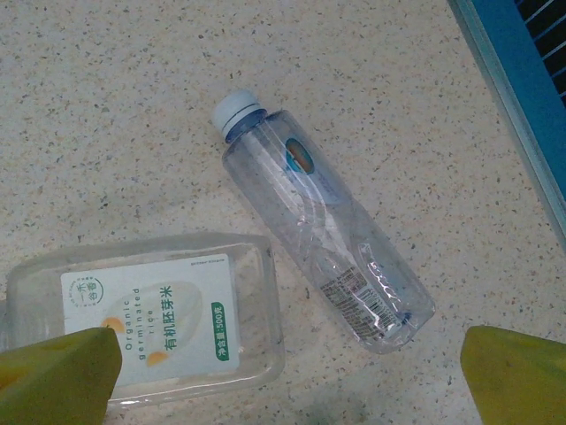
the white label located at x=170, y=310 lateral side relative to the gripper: Left
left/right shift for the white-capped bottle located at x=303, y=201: Right by 0.9 centimeters
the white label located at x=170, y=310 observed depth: 18.1 centimeters
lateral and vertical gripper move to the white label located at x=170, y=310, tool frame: Left by 6.2 centimeters, then down by 5.2 centimeters
